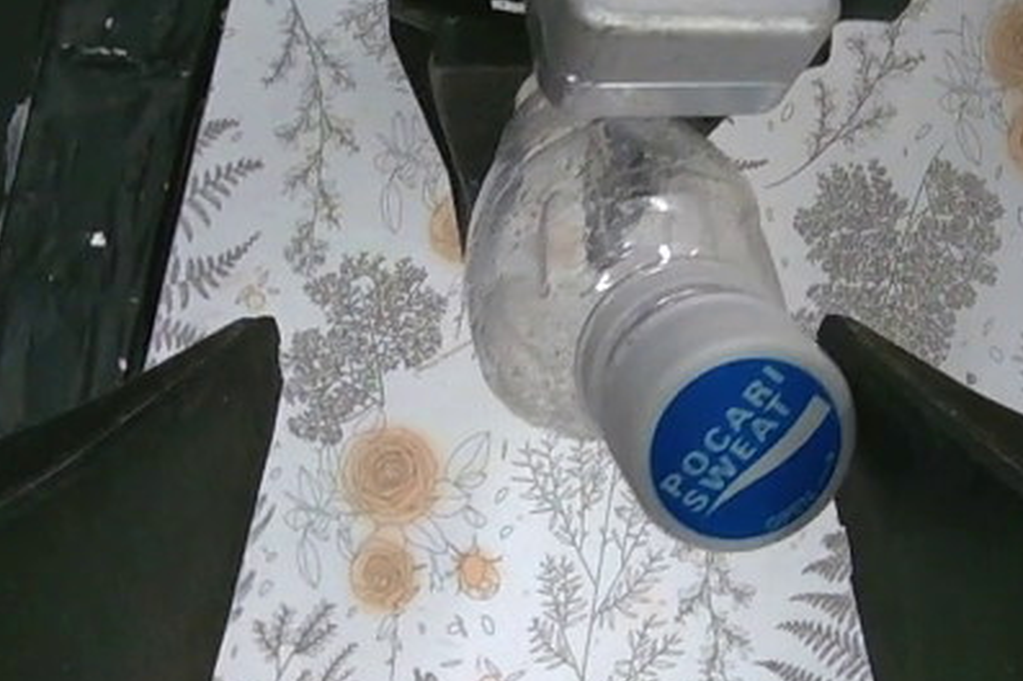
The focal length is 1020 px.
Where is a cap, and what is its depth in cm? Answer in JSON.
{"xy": [717, 406], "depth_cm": 12.1}
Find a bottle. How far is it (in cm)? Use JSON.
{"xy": [632, 323], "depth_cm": 13.6}
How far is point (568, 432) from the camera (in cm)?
17.5
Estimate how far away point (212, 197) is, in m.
0.417
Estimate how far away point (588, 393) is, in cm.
13.9
